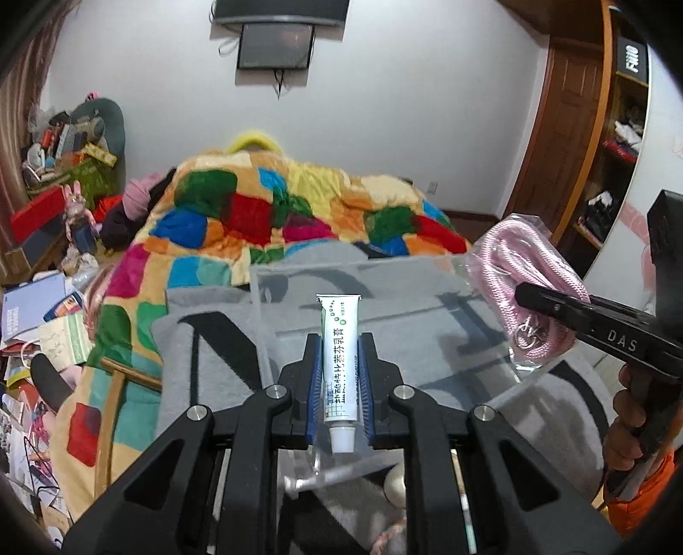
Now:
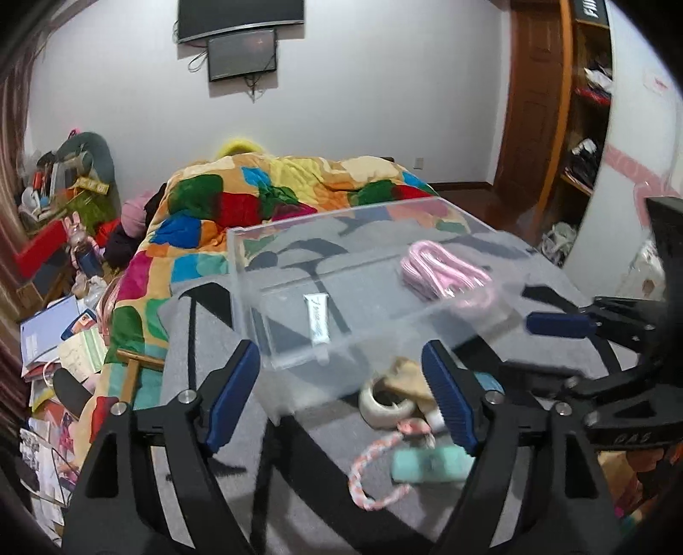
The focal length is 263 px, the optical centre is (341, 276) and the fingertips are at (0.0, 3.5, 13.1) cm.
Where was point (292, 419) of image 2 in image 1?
[310, 495]
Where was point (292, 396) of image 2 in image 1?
[313, 468]
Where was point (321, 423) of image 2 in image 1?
[342, 499]
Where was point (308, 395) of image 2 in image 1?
[330, 469]
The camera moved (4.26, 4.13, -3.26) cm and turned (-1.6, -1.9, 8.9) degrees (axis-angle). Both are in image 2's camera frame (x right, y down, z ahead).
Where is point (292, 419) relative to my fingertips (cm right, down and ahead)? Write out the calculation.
Same point in image 1: (310, 495)
Lens distortion: too large to triangulate
Depth by eye ≈ 16.6 cm
Right of the camera ≈ -3.5 cm
Down from the camera ≈ 10.3 cm
Offset = (right, down, depth) - fingertips = (-3.5, 10.3, 16.6) - (0.0, 3.5, 13.1) = (-3.5, 6.8, 3.5) cm
Between the fingers? no
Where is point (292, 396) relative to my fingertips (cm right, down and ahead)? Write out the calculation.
Same point in image 1: (313, 468)
Lens distortion: too large to triangulate
Depth by eye ≈ 15.7 cm
Right of the camera ≈ -3.2 cm
Down from the camera ≈ 7.9 cm
Offset = (right, down, depth) - fingertips = (-3.2, 7.9, 15.7) - (0.0, 3.5, 13.1) = (-3.2, 4.4, 2.6) cm
Between the fingers? no
